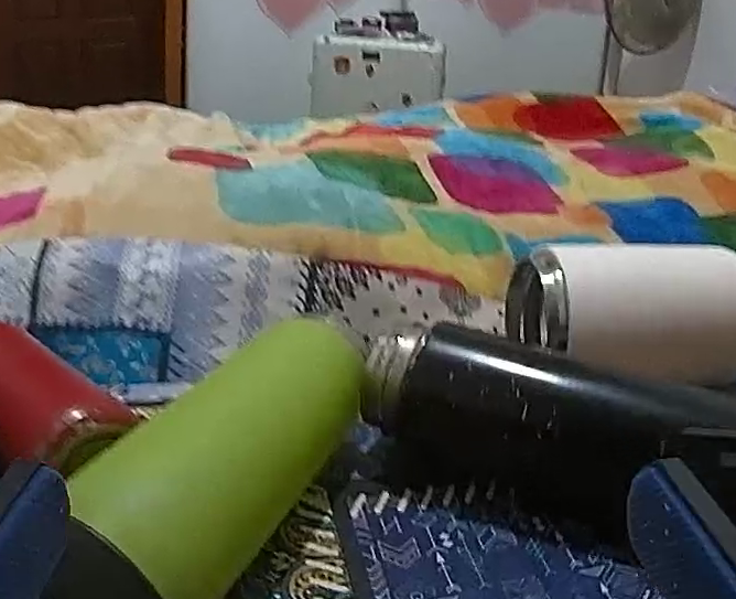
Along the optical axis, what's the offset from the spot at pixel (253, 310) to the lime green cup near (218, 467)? -13.0 inches
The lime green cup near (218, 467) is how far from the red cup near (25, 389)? 3.7 inches
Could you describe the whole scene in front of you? Several cylindrical containers in red, lime green, black and white lie on patterned fabric between my two blue gripper fingers. Behind them is bedding with a bright multicoloured pattern. In the background are a brown door, a pale wall with pink heart shapes, a white cabinet-like object and what looks like a fan.
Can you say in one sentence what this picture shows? It shows a group of differently coloured bottle-like containers lying on patterned fabric in a room, seen from between my gripper fingers.
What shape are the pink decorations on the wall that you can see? Heart-shaped
